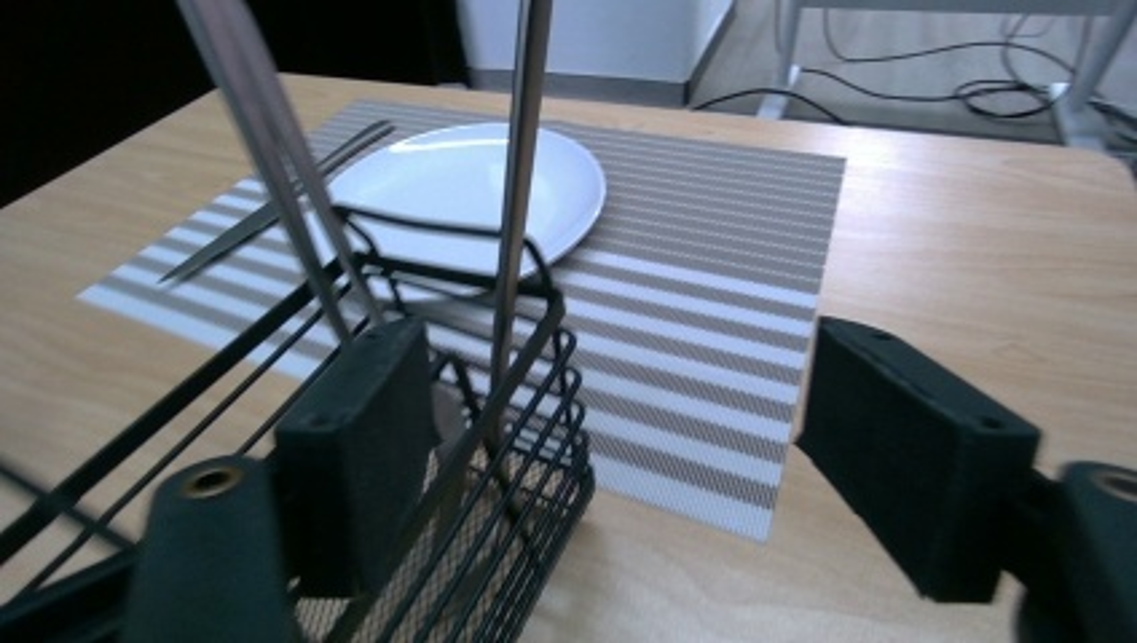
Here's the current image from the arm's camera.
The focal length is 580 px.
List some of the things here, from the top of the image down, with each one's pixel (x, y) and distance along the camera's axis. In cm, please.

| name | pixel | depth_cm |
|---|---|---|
| metal utensil | [237, 57] | 15.3 |
| black cable | [966, 95] | 171.9 |
| white plate | [446, 175] | 44.3 |
| metal utensil | [256, 223] | 42.3 |
| striped placemat | [693, 293] | 33.3 |

